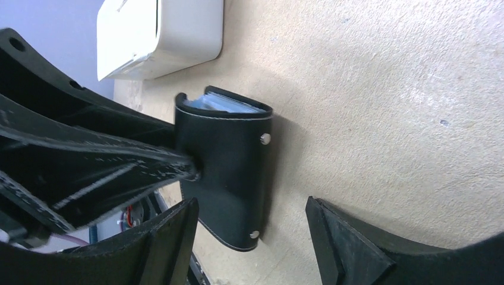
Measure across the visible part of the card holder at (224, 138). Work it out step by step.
Actual span ~ 10.7 cm
Opposite edges: (215, 237), (225, 90)
Span in the image = sqrt((225 - 215)**2 + (237 - 90)**2) = 147 px
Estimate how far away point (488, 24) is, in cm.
9.3
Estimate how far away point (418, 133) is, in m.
0.11
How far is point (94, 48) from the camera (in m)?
0.57
